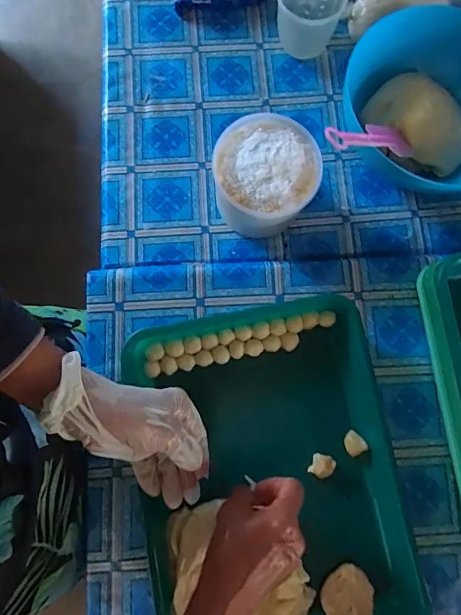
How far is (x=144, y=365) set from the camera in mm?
488

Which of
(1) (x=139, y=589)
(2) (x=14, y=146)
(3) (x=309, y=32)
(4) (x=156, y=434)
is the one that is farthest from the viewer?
(2) (x=14, y=146)

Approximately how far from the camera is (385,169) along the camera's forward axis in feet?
1.80

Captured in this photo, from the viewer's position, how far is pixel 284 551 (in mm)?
364

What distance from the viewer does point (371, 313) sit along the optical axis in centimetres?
50.7

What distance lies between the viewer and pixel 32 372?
324 millimetres

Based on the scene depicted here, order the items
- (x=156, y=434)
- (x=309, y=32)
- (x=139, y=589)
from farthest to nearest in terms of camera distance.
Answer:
(x=309, y=32) > (x=139, y=589) > (x=156, y=434)

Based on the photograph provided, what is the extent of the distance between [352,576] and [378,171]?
49.3 cm

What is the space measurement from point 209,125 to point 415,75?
288 millimetres

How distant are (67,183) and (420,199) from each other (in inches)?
41.85

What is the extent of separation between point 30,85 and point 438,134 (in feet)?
4.33

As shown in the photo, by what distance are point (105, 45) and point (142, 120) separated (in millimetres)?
132

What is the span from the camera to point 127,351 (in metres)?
0.47

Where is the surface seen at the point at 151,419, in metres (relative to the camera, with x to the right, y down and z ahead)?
(-0.064, 0.089, 0.346)

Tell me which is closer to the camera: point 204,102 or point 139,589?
point 139,589

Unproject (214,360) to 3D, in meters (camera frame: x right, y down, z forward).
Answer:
(-0.018, 0.059, 0.488)

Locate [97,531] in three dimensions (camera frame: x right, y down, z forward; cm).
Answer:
(-14.6, 24.3, 48.3)

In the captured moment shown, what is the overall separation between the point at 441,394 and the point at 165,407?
293 mm

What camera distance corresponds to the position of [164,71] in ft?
1.88

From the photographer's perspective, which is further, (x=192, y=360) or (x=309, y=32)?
(x=309, y=32)

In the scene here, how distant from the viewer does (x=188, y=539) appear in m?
0.45

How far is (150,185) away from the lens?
557mm
